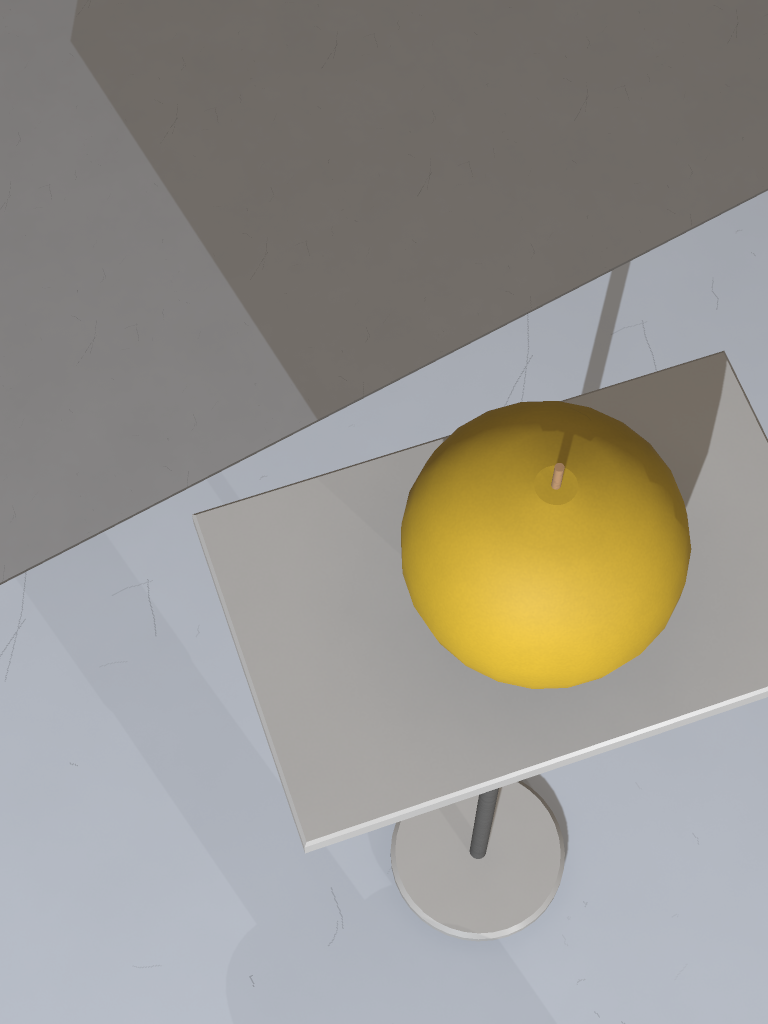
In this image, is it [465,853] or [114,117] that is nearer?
[465,853]

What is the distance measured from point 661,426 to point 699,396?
0.016 meters

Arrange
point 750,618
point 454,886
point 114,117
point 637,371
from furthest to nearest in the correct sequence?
point 114,117
point 637,371
point 454,886
point 750,618

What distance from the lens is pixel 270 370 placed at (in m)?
1.758

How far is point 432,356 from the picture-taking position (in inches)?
69.51

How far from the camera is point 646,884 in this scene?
0.820 m

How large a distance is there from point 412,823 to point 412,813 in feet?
0.976

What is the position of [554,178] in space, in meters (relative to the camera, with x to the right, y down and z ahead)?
(0.166, -0.324, 1.852)

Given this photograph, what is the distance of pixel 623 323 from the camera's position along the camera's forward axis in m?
0.941

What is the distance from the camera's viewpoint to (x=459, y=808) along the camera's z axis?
2.711 feet

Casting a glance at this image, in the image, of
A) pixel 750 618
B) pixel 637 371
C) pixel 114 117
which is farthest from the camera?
pixel 114 117

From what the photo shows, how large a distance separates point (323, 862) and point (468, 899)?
0.213ft

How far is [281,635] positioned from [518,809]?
305mm

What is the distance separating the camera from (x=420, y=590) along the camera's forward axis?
0.507m

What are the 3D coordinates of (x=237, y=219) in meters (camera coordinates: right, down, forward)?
(-0.140, -0.280, 1.830)

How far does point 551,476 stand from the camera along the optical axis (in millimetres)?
490

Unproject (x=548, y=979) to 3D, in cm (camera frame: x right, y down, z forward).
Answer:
(6.9, 19.7, 80.3)

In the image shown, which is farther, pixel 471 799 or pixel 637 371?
pixel 637 371

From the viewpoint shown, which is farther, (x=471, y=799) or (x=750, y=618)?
(x=471, y=799)

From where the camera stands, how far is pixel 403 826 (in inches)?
32.39

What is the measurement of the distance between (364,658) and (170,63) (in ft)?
4.802

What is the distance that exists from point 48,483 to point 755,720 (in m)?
0.980

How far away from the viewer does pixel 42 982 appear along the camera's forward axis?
2.628 ft
